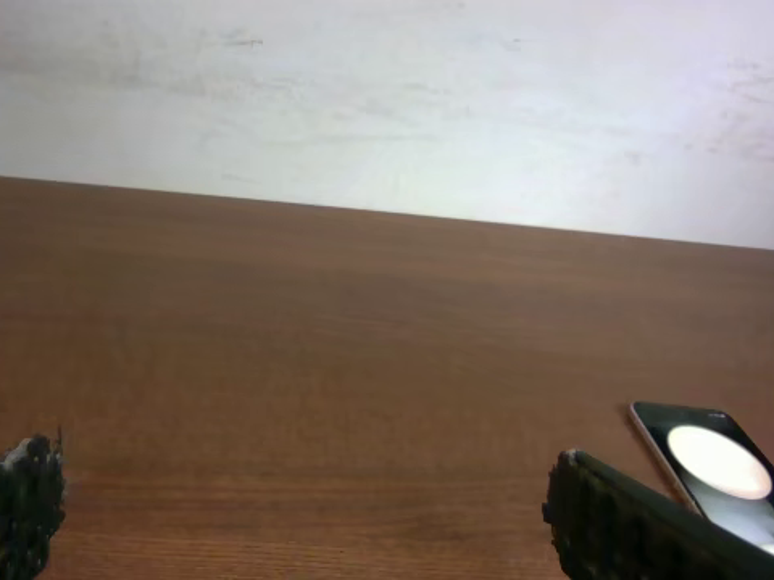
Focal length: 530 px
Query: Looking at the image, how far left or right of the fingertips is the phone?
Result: Right by 25.3 cm
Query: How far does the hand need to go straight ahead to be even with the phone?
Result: 16.0 cm
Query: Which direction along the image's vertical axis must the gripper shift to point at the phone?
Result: Down
